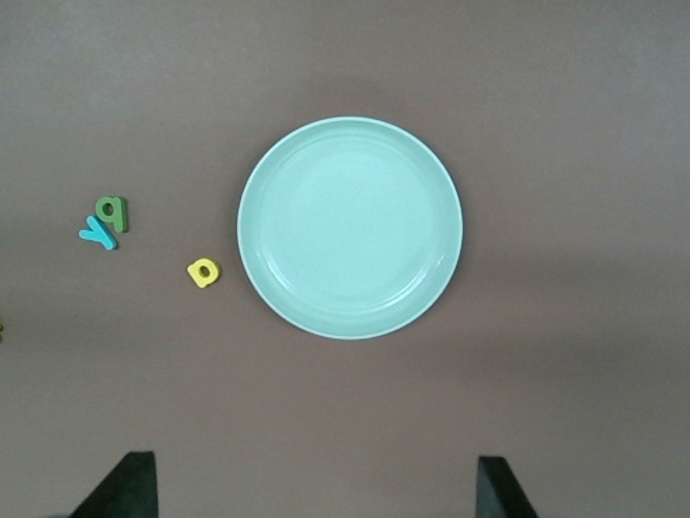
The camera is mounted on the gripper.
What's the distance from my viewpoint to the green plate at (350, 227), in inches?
19.8 in

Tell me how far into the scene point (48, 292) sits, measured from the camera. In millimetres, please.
531 mm

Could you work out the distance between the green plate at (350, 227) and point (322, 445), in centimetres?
22.8 cm

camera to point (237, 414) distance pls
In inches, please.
21.7 in

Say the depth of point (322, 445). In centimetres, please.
55.7 cm

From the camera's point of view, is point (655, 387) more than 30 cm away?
Yep

